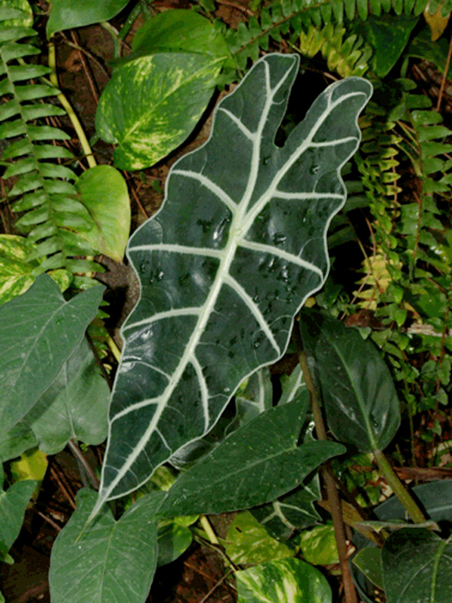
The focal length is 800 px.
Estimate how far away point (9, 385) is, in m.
0.544
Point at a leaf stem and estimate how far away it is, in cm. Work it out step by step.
Position in the image: (69, 106)
Endpoints: (50, 37), (93, 166)
Apparent span = sqrt((93 - 50)**2 + (166 - 37)**2) = 136 px
Actual span ~ 12.7 cm
Distance from the camera = focal length * actual span / apparent span = 800 * 12.7 / 136 = 74.7 cm
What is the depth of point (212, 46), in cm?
67.7
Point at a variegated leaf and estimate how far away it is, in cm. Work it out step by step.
Position in the image: (226, 264)
Endpoints: (95, 509), (337, 82)
Apparent span = sqrt((337 - 95)**2 + (509 - 82)**2) = 491 px
Actual span ~ 34.8 cm
Distance from the camera = focal length * actual span / apparent span = 800 * 34.8 / 491 = 56.7 cm
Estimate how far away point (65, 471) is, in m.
0.819
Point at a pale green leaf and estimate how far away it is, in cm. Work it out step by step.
Position in the image: (154, 105)
Endpoints: (114, 154), (207, 55)
Apparent span = sqrt((207 - 114)**2 + (154 - 55)**2) = 136 px
Actual span ~ 11.8 cm
Distance from the camera = focal length * actual span / apparent span = 800 * 11.8 / 136 = 69.4 cm
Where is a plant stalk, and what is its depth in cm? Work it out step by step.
Position in the image: (399, 488)
Endpoints: (374, 450), (422, 523)
Apparent span = sqrt((422 - 374)**2 + (523 - 450)**2) = 87 px
Actual span ~ 6.9 cm
Distance from the camera = focal length * actual span / apparent span = 800 * 6.9 / 87 = 63.4 cm
